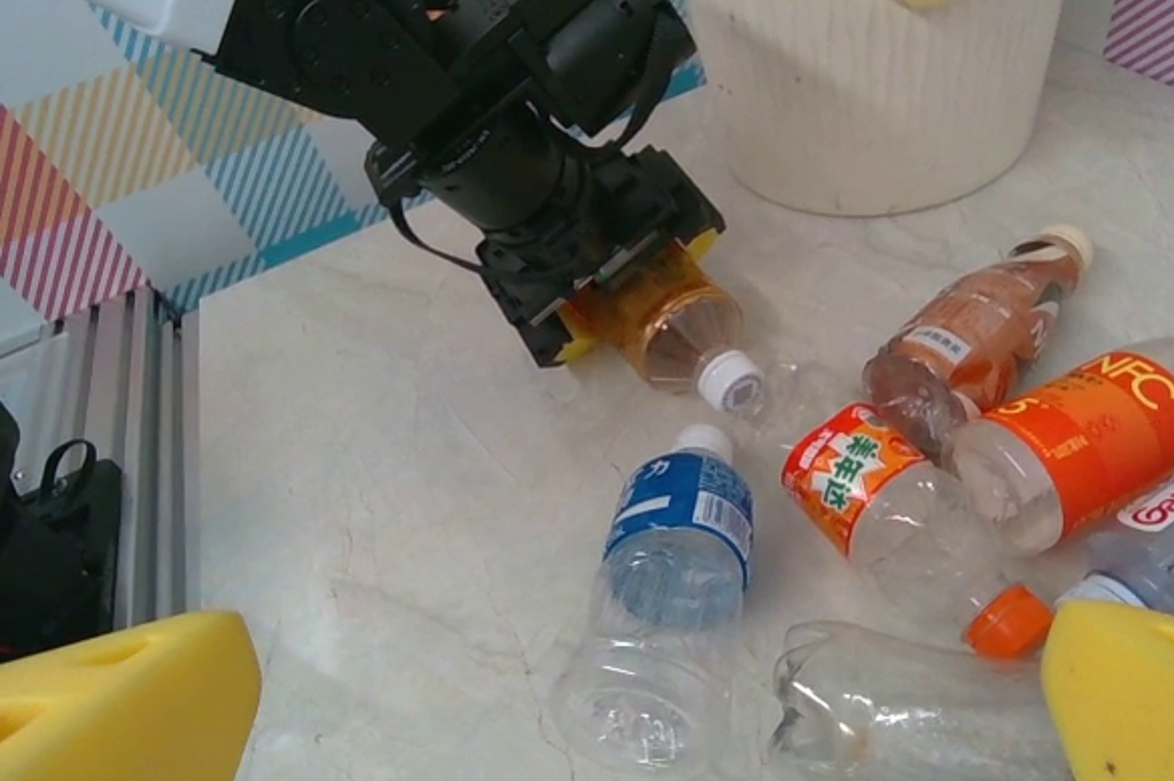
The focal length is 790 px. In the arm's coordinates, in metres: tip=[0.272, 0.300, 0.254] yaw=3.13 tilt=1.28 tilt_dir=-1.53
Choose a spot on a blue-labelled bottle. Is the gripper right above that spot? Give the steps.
Blue-labelled bottle: pixel (675, 530)
Where the gripper would land: below the image
Offset right in the image ≈ -0.019 m
Offset up in the image ≈ 0.134 m
Image right, in the arm's axes = (cos(yaw), sin(yaw)) = (cos(3.13), sin(3.13)) = (-1.000, 0.012)
Image up, in the arm's axes = (-sin(yaw), cos(yaw)) = (-0.012, -1.000)
Move = offset right * image right + offset up * image up = -0.019 * (-1.000, 0.012) + 0.134 * (-0.012, -1.000) = (0.017, -0.134) m
Goal = tip + move = (0.272, 0.300) + (0.017, -0.134) = (0.289, 0.166) m
Distance to move = sqrt(0.017^2 + (-0.134)^2) = 0.135 m
Lined up (within 0.02 m)? 0.135 >= 0.02, so no
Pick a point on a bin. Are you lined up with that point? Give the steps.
Bin: pixel (887, 107)
Where the gripper would land: below the image
Offset right in the image ≈ 0.118 m
Offset up in the image ≈ 0.383 m
Image right, in the arm's axes = (cos(yaw), sin(yaw)) = (cos(3.13), sin(3.13)) = (-1.000, 0.012)
Image up, in the arm's axes = (-sin(yaw), cos(yaw)) = (-0.012, -1.000)
Move = offset right * image right + offset up * image up = 0.118 * (-1.000, 0.012) + 0.383 * (-0.012, -1.000) = (-0.123, -0.382) m
Goal = tip + move = (0.272, 0.300) + (-0.123, -0.382) = (0.149, -0.082) m
Distance to move = sqrt((-0.123)^2 + (-0.382)^2) = 0.401 m
Lined up (within 0.02 m)? 0.401 >= 0.02, so no
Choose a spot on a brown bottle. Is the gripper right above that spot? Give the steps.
Brown bottle: pixel (967, 339)
Where the gripper would land: below the image
Offset right in the image ≈ 0.116 m
Offset up in the image ≈ 0.216 m
Image right, in the arm's axes = (cos(yaw), sin(yaw)) = (cos(3.13), sin(3.13)) = (-1.000, 0.012)
Image up, in the arm's axes = (-sin(yaw), cos(yaw)) = (-0.012, -1.000)
Move = offset right * image right + offset up * image up = 0.116 * (-1.000, 0.012) + 0.216 * (-0.012, -1.000) = (-0.119, -0.215) m
Goal = tip + move = (0.272, 0.300) + (-0.119, -0.215) = (0.153, 0.085) m
Distance to move = sqrt((-0.119)^2 + (-0.215)^2) = 0.246 m
Lined up (within 0.02 m)? 0.246 >= 0.02, so no
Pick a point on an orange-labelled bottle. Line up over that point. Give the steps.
Orange-labelled bottle: pixel (1098, 429)
Where the gripper would land: below the image
Offset right in the image ≈ 0.149 m
Offset up in the image ≈ 0.159 m
Image right, in the arm's axes = (cos(yaw), sin(yaw)) = (cos(3.13), sin(3.13)) = (-1.000, 0.012)
Image up, in the arm's axes = (-sin(yaw), cos(yaw)) = (-0.012, -1.000)
Move = offset right * image right + offset up * image up = 0.149 * (-1.000, 0.012) + 0.159 * (-0.012, -1.000) = (-0.151, -0.157) m
Goal = tip + move = (0.272, 0.300) + (-0.151, -0.157) = (0.121, 0.143) m
Distance to move = sqrt((-0.151)^2 + (-0.157)^2) = 0.218 m
Lined up before moving (within 0.02 m)? 0.218 >= 0.02, so no
